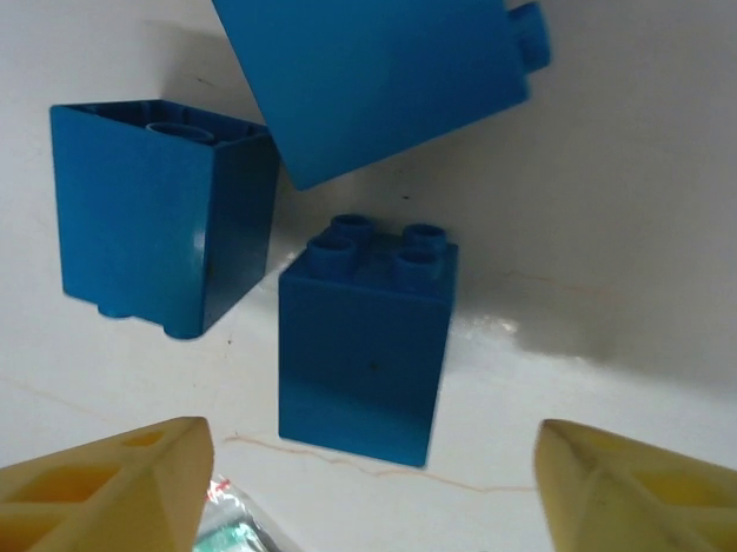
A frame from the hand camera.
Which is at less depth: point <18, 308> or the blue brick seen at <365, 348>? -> blue brick seen at <365, 348>
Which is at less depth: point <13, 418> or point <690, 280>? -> point <690, 280>
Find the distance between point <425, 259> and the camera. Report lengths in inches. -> 3.5
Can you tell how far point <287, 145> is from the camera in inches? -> 3.0
